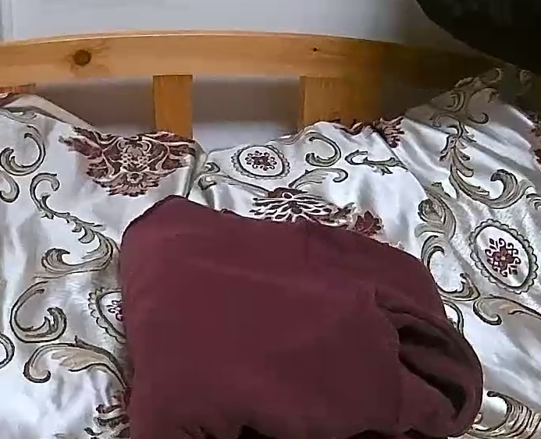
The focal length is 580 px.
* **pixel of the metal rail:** Not found.
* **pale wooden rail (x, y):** (76, 61)
